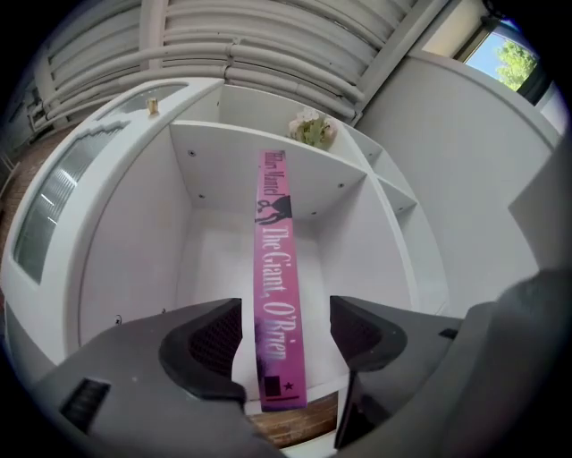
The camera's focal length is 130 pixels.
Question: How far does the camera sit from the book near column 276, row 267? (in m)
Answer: 0.083 meters.

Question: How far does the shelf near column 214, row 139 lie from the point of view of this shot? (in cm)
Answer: 20.1 centimeters.

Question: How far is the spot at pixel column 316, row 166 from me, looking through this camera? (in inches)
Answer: 10.7 inches.

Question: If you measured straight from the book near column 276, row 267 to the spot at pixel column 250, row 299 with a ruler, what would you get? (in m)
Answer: 0.285 meters.

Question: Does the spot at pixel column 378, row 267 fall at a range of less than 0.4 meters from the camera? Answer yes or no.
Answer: Yes.

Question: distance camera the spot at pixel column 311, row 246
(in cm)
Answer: 42.6 centimeters.

